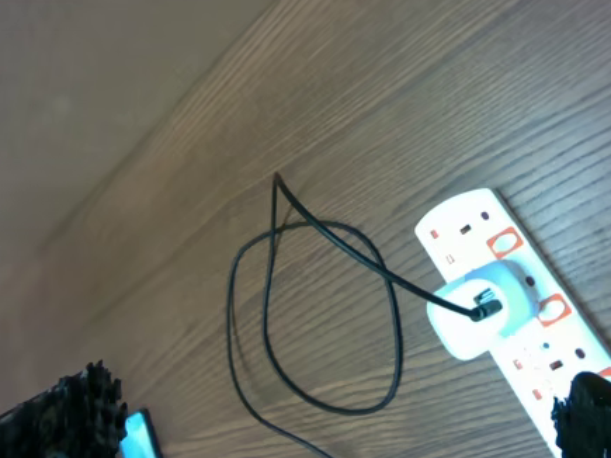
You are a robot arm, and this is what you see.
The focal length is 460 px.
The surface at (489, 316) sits 281 millimetres from the camera.
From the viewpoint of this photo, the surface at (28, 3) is 408 millimetres away.
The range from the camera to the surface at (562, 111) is 305 millimetres.
